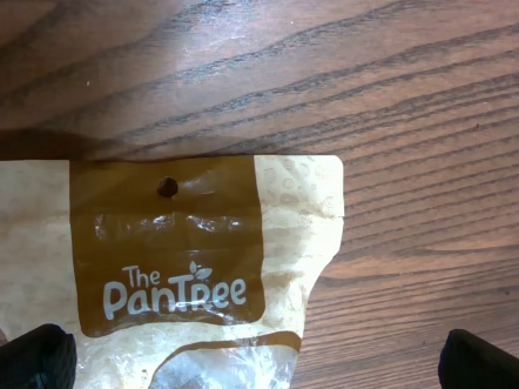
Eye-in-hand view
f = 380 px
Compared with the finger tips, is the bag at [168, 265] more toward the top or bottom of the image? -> top
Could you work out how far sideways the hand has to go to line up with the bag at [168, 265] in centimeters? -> 2.9cm to the left
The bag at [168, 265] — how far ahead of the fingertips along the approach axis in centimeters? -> 4.6cm
